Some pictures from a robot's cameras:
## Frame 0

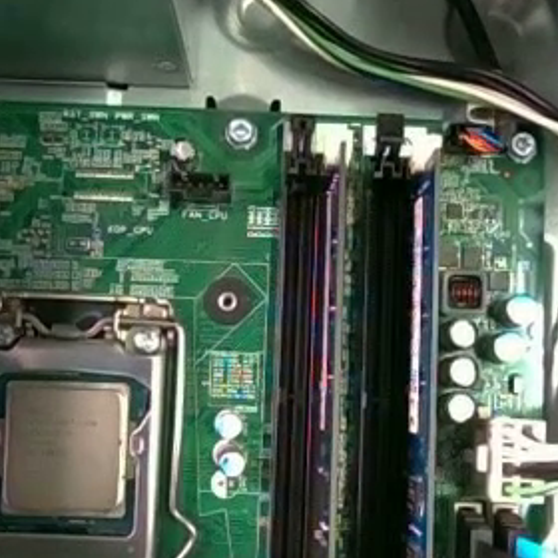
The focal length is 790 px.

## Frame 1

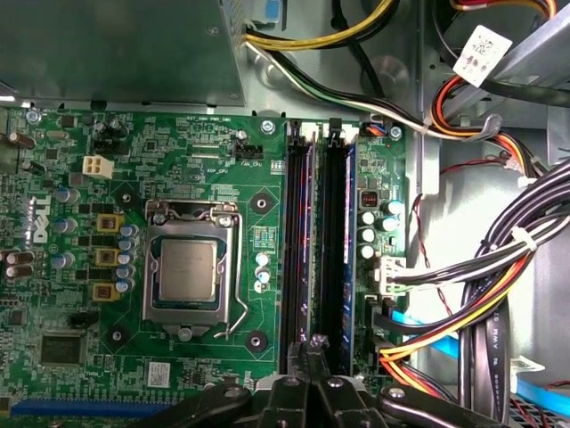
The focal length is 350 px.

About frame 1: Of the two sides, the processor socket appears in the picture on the left.
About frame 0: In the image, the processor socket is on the left.
